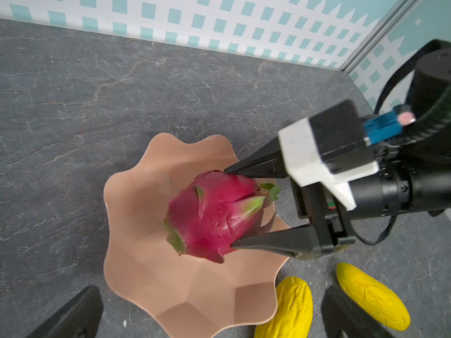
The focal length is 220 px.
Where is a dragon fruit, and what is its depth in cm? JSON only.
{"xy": [212, 215], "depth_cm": 20.6}
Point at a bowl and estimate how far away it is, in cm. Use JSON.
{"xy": [191, 304], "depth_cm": 26.0}
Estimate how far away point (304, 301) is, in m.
0.288
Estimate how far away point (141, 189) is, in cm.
30.3
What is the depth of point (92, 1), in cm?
45.5
